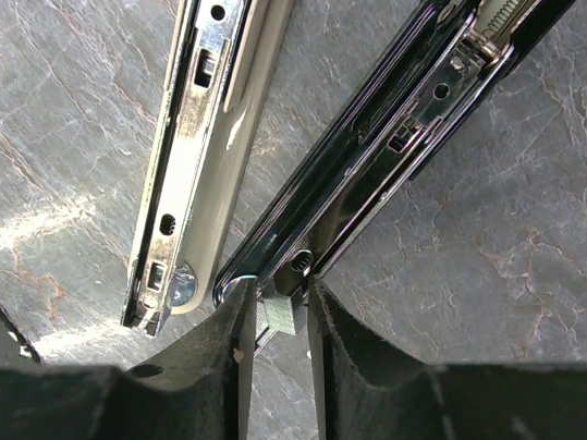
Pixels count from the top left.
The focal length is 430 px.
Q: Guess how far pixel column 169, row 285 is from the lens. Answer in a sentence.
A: I'd estimate 16.2 centimeters.
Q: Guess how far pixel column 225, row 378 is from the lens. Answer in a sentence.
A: I'd estimate 8.4 centimeters.
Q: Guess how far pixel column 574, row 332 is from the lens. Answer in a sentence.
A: I'd estimate 18.5 centimeters.
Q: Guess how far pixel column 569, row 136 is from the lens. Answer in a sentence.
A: I'd estimate 14.9 centimeters.
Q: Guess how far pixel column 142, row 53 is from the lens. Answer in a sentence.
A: I'd estimate 15.2 centimeters.
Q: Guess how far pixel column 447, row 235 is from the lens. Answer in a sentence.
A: I'd estimate 17.1 centimeters.
